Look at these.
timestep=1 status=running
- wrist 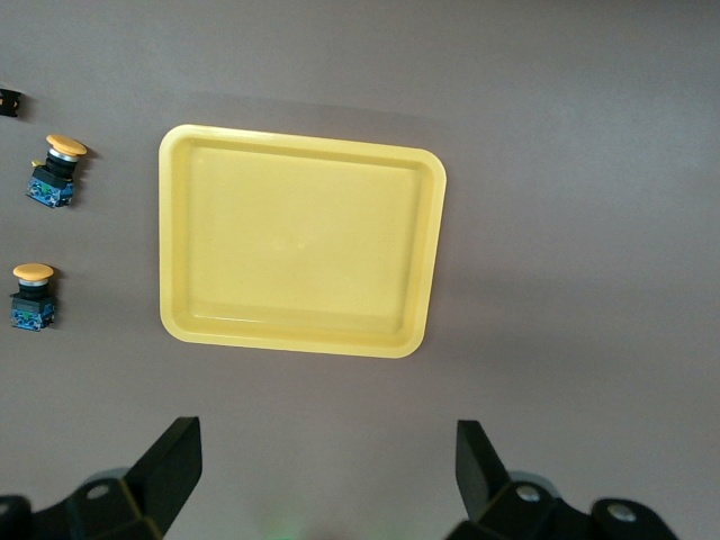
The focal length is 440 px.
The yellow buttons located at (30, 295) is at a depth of 528 mm.
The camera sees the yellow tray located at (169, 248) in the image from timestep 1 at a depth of 525 mm.
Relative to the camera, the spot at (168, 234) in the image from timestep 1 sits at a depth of 520 mm.
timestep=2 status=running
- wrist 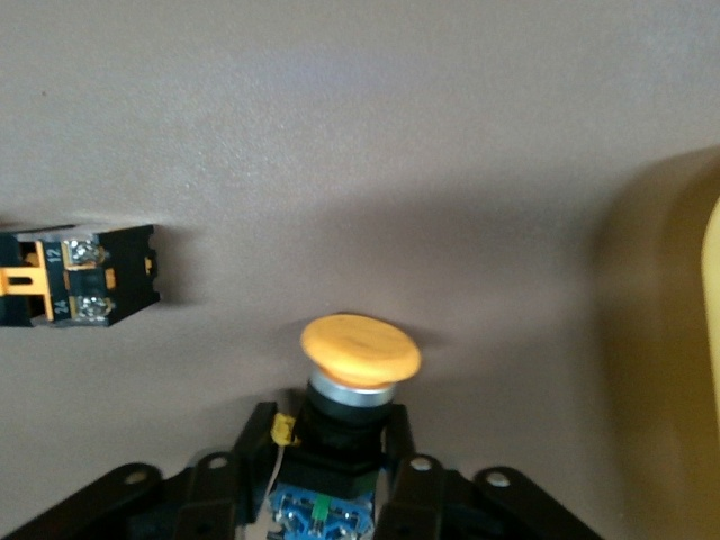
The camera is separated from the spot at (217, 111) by 149 mm.
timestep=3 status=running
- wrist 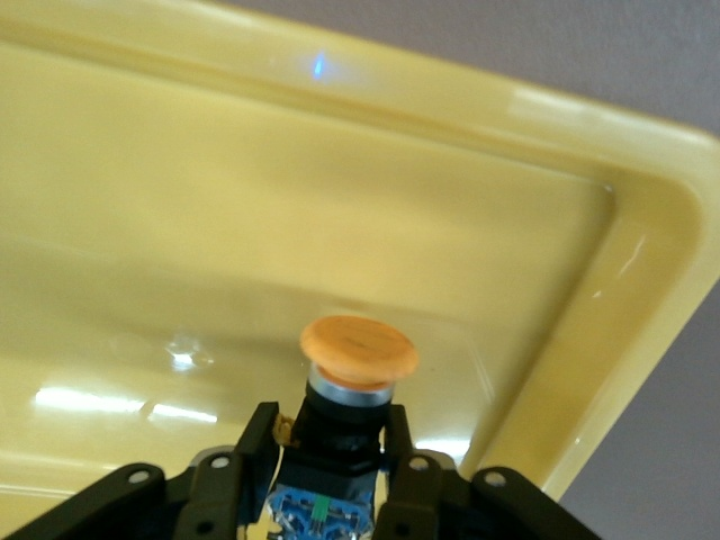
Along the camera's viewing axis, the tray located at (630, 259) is 152 mm out.
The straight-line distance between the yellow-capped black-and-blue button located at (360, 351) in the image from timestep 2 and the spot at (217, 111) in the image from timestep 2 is 95 mm.
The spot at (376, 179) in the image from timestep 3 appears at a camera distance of 150 mm.
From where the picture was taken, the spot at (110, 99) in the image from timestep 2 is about 151 mm away.
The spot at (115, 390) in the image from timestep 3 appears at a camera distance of 192 mm.
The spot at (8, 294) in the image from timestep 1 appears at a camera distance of 553 mm.
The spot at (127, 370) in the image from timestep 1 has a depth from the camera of 584 mm.
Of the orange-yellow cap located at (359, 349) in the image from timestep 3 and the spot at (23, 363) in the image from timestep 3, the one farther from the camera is the spot at (23, 363) in the image from timestep 3.
